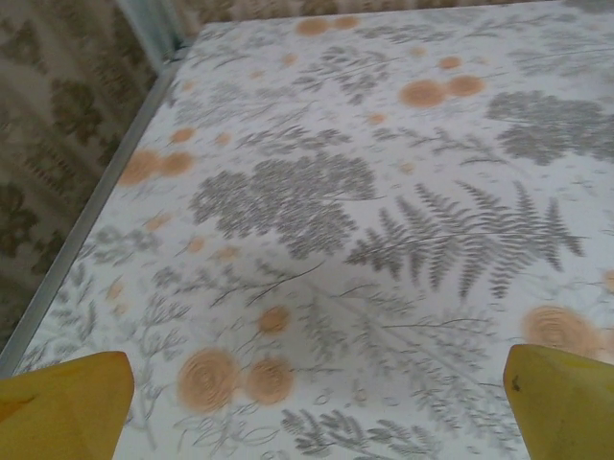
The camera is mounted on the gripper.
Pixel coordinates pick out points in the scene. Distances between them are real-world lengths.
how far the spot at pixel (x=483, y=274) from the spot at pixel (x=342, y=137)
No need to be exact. 0.17 metres
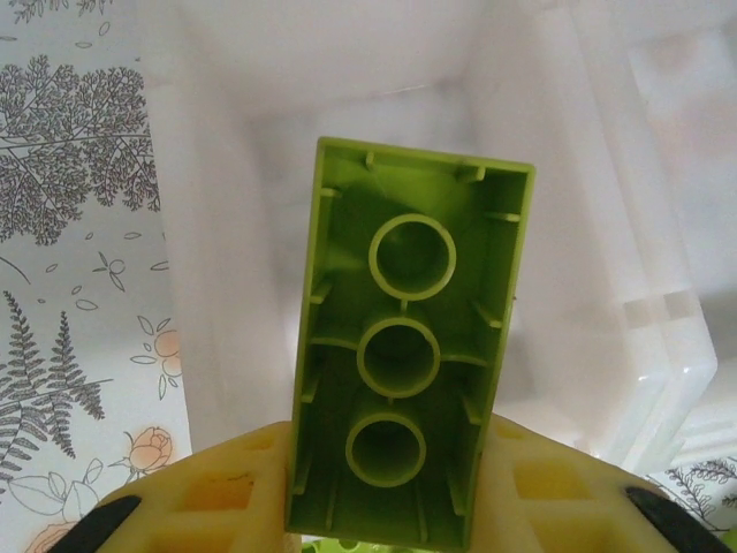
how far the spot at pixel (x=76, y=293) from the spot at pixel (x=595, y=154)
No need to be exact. 0.21 metres
